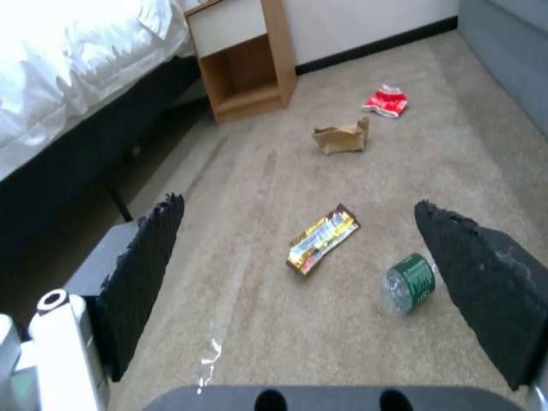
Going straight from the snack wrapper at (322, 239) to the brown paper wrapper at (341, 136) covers 348 millimeters.
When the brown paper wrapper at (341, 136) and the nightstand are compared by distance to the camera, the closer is the brown paper wrapper.
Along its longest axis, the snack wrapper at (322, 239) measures 203 millimeters.
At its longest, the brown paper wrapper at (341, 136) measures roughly 167 millimeters.
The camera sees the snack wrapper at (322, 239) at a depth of 671 millimeters.
